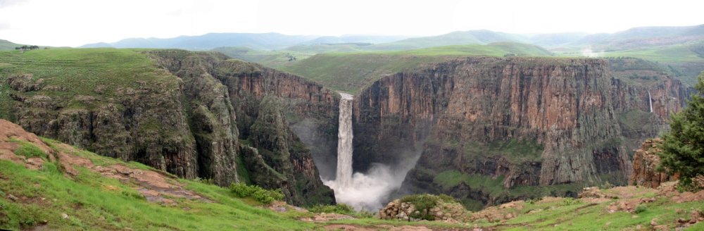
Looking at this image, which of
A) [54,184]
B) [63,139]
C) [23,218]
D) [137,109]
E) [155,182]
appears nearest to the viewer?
[23,218]

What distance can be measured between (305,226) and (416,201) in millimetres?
14199

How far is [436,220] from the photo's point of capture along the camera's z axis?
3950cm

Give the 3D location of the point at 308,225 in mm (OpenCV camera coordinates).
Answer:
(-2711, 6788, 30906)

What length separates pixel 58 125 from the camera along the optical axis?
51094mm

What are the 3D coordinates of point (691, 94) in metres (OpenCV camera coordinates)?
(17.95, -1.13, 26.50)

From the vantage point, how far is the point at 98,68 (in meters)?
71.4

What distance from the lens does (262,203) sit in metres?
35.7

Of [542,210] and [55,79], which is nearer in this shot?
[542,210]

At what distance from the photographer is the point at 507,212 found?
38.6 meters

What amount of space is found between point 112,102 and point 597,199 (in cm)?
5091

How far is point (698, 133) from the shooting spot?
80.0 ft

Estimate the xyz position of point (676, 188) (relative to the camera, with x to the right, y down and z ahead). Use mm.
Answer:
(18247, 4092, 28172)

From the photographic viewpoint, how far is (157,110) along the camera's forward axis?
5978 cm

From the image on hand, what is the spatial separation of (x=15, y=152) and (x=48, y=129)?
101 feet

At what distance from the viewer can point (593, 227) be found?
85.6ft

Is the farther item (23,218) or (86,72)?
(86,72)

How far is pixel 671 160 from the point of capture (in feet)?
86.2

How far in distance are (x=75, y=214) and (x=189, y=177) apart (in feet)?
126

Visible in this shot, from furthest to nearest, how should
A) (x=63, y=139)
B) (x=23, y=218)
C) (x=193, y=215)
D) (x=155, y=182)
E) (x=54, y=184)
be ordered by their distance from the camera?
(x=63, y=139), (x=155, y=182), (x=193, y=215), (x=54, y=184), (x=23, y=218)

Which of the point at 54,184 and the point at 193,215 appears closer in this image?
the point at 54,184

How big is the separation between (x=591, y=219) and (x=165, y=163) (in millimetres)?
44475

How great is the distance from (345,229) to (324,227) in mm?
1361
